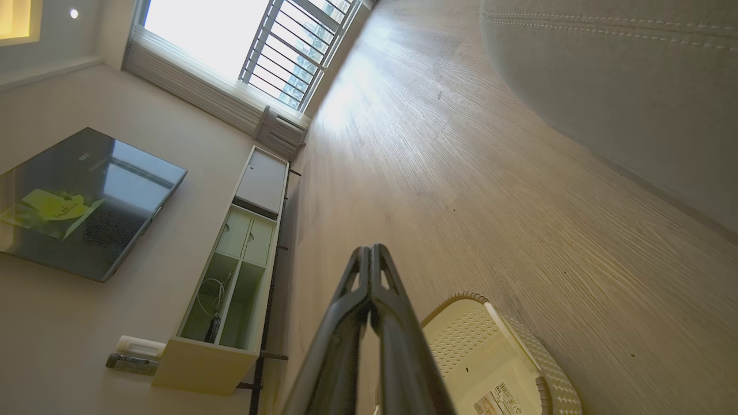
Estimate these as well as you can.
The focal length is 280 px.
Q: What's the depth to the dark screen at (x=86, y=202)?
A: 162.1 cm.
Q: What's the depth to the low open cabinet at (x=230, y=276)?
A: 159.0 cm.
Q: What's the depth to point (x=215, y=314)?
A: 140.7 cm.
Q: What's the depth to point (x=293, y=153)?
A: 346.0 cm.
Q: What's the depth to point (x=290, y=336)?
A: 144.4 cm.
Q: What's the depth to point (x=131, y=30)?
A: 302.8 cm.
